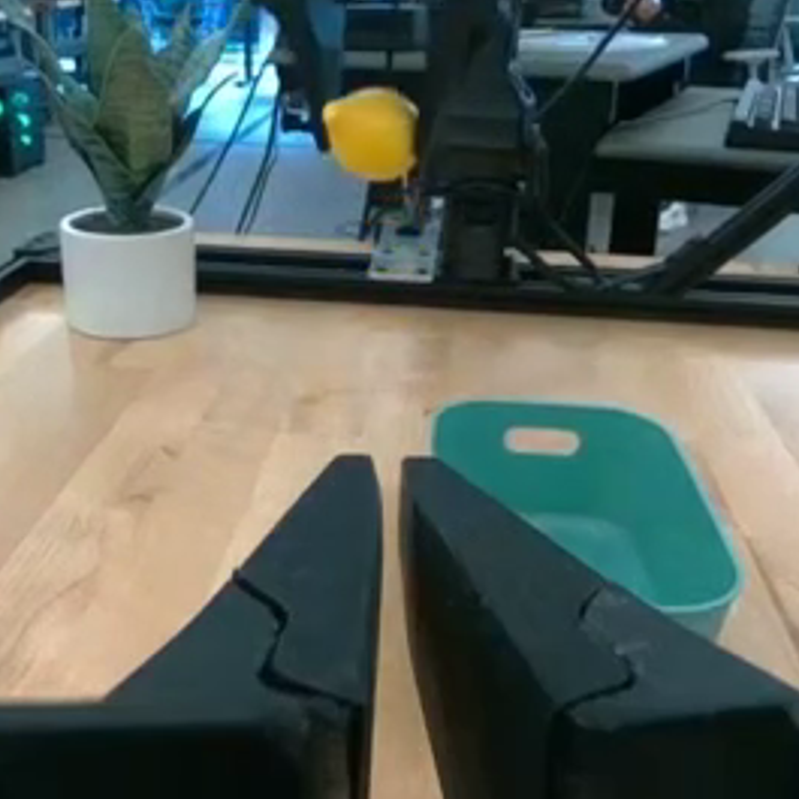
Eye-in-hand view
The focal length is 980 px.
### Should someone behind the camera, looking the same way, grab the potted plant near (128,116) with their left or right hand to avoid reaching across their body? Return JSON.
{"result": "left"}

### Which way, right or left in the camera's view, would the yellow lemon near (375,116) move if kicked on the side turned away from the potted plant near (128,116)? Return JSON.
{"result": "left"}

